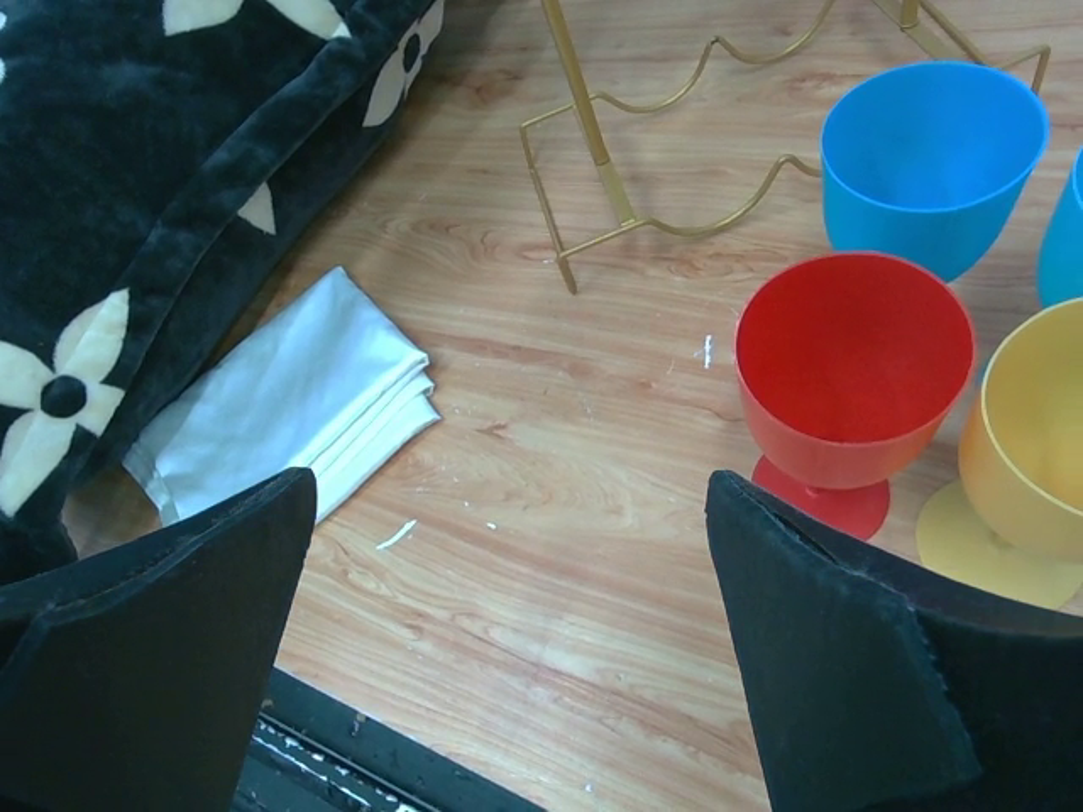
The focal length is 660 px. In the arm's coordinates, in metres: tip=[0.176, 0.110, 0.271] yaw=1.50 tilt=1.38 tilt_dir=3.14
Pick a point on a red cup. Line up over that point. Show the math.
Red cup: at (855, 364)
Where the gripper would land: (675, 653)
Error right in the image ≈ 0.109 m
Error up in the image ≈ 0.107 m
Image right, in the arm's axes = (cos(yaw), sin(yaw)) = (cos(1.50), sin(1.50)) = (0.071, 0.997)
Image up, in the arm's axes = (-sin(yaw), cos(yaw)) = (-0.997, 0.071)
Move = error right × image right + error up × image up = 0.109 × (0.071, 0.997) + 0.107 × (-0.997, 0.071) = (-0.099, 0.116) m
Goal = tip + move = (0.176, 0.110) + (-0.099, 0.116) = (0.077, 0.226) m
Distance to move = √((-0.099)² + 0.116²) = 0.153 m
Lined up before moving (within 0.02 m)? 0.153 ≥ 0.02, so no
